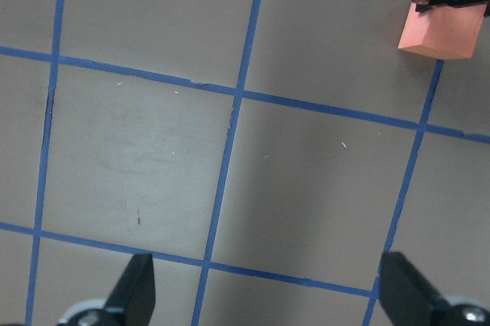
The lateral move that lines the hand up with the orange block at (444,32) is 20.5 centimeters to the right.
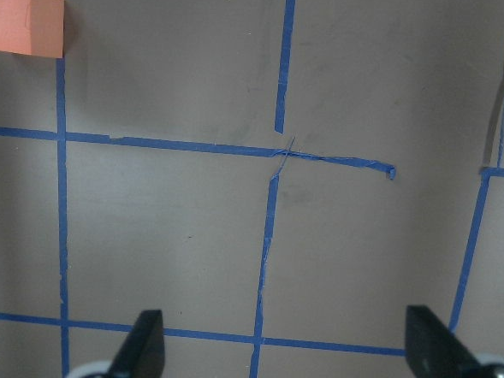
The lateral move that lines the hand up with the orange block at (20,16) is 23.0 centimeters to the left.
